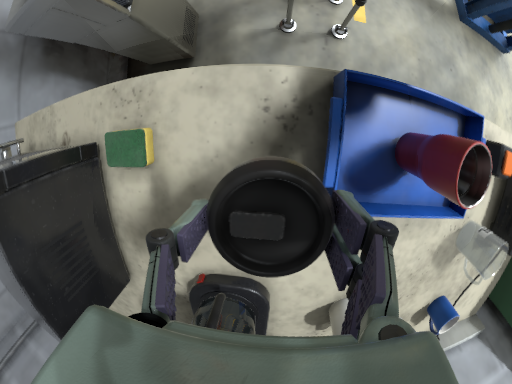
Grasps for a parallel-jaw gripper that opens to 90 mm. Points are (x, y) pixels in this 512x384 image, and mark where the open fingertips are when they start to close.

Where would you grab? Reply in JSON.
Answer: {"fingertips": [[129, 123], [133, 169]]}

